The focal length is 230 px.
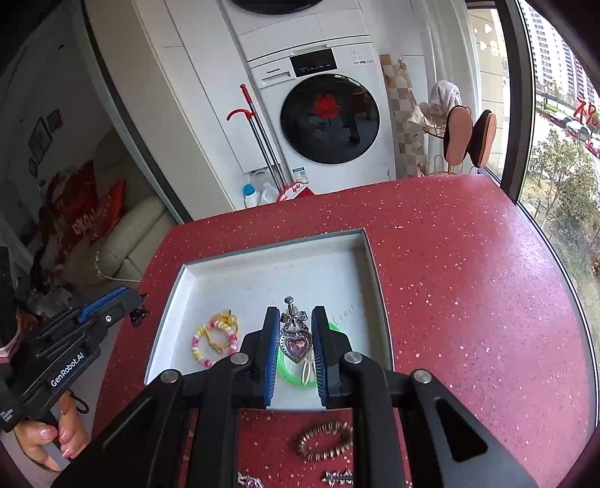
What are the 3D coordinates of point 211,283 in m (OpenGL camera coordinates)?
(-0.133, -0.044, -0.357)

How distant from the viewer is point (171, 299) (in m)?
0.319

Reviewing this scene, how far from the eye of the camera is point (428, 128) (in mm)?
721

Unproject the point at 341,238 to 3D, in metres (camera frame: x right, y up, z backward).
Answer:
(0.064, 0.024, -0.304)

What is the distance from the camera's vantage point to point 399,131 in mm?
1041

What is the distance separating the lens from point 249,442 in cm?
18.3

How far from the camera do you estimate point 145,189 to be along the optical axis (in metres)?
1.141

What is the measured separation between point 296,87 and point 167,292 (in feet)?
3.390

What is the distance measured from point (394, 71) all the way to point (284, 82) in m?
0.566

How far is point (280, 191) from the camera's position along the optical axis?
1.177 m

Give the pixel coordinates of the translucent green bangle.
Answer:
[291,375]

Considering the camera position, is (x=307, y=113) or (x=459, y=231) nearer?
(x=459, y=231)

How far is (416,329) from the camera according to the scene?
0.218 m

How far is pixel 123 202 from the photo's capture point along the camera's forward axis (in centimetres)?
117.6

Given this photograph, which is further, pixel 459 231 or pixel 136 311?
pixel 459 231

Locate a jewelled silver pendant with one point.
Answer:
(249,481)

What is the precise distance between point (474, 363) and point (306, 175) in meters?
1.257

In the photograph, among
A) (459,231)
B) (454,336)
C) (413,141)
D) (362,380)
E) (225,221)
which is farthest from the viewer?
(413,141)

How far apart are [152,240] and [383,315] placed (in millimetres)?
1182
